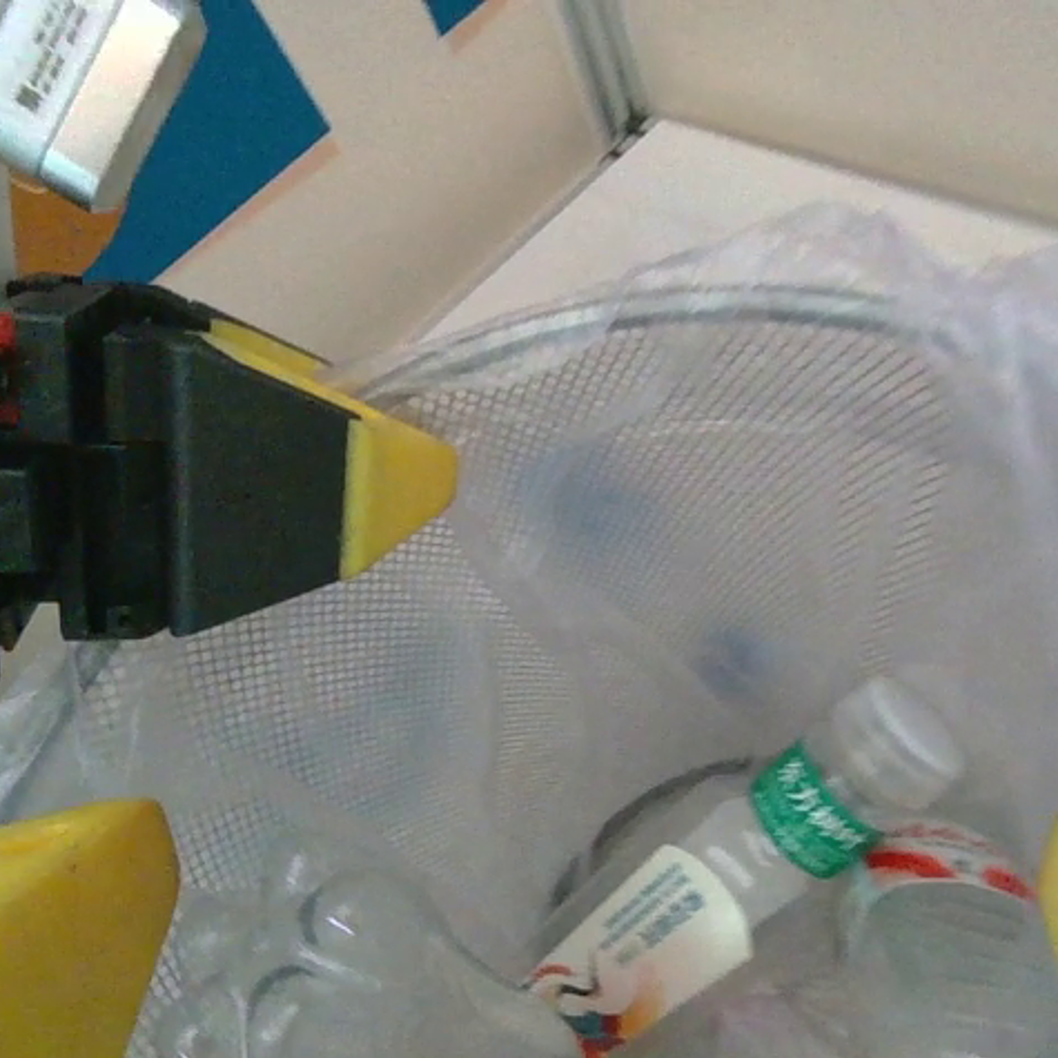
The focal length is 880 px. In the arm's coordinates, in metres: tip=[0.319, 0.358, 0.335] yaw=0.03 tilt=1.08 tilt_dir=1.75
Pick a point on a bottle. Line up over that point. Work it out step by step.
Bottle: pixel (704, 878)
Going straight down, the gripper lands at: (823, 1047)
Error right in the image ~ -0.024 m
Error up in the image ~ 0.042 m
Image right, in the arm's axes = (cos(yaw), sin(yaw)) = (cos(0.03), sin(0.03)) = (1.000, 0.030)
Image up, in the arm's axes = (-sin(yaw), cos(yaw)) = (-0.030, 1.000)
Move = error right * image right + error up * image up = -0.024 * (1.000, 0.030) + 0.042 * (-0.030, 1.000) = (-0.025, 0.041) m
Target = tip + move = (0.319, 0.358) + (-0.025, 0.041) = (0.294, 0.399) m
Distance to move = sqrt((-0.025)**2 + 0.041**2) = 0.048 m
Lined up already (within 0.02 m)? 0.048 >= 0.02, so no
